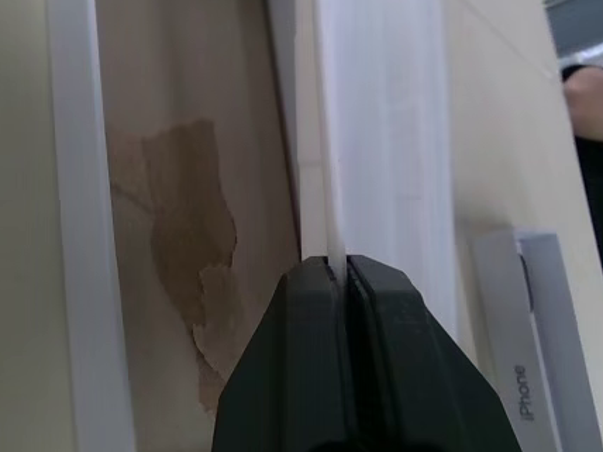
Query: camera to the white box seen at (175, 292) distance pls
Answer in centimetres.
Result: 14.6
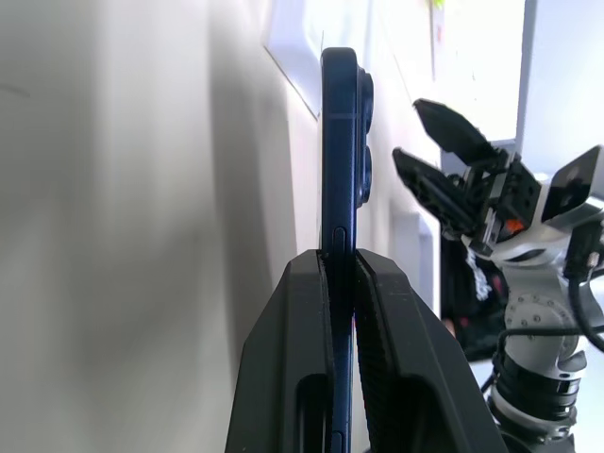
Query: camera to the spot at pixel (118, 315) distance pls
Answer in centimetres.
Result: 9.5
